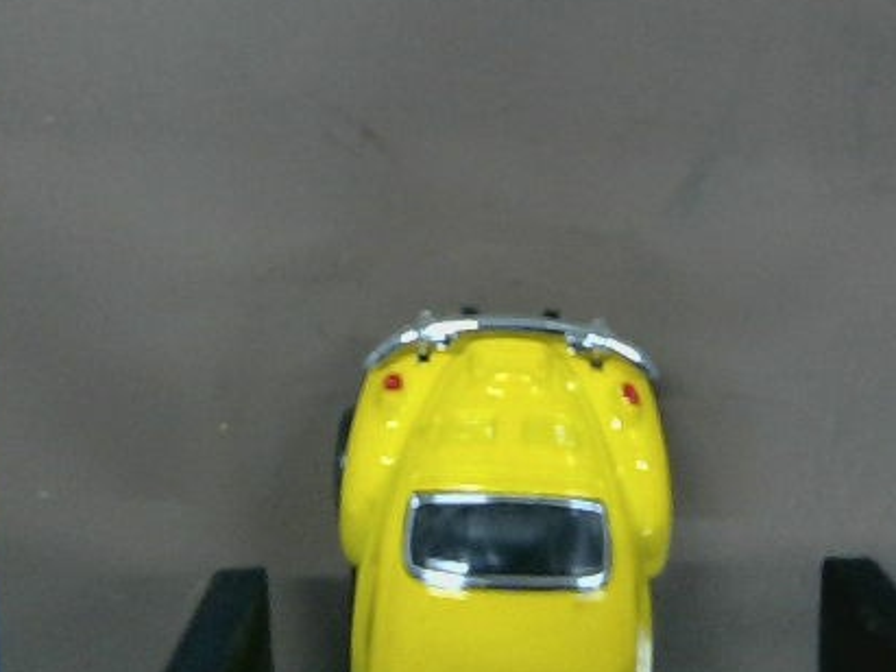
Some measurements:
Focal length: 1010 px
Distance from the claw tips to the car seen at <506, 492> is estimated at 0.043 metres.
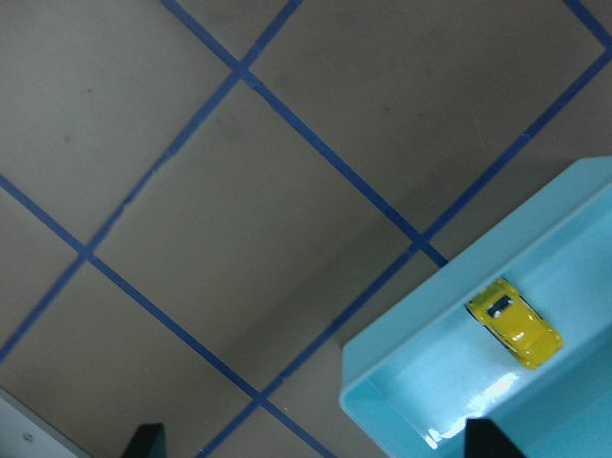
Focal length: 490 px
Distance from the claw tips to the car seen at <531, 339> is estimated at 0.380 metres.
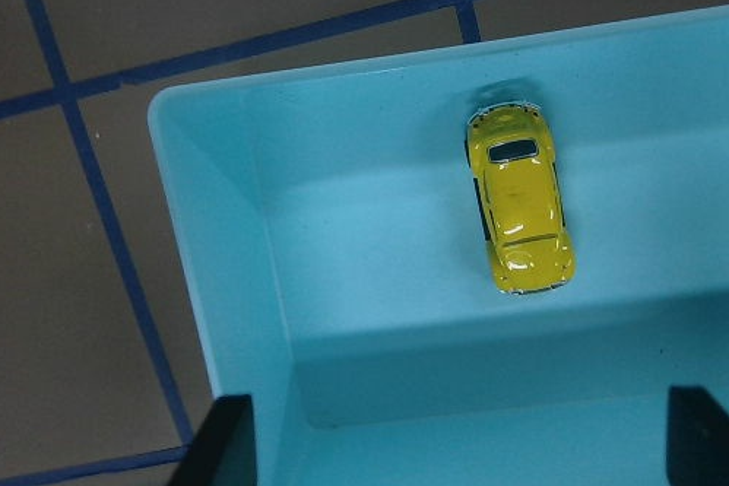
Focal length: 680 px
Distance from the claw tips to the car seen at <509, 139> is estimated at 0.213 metres.
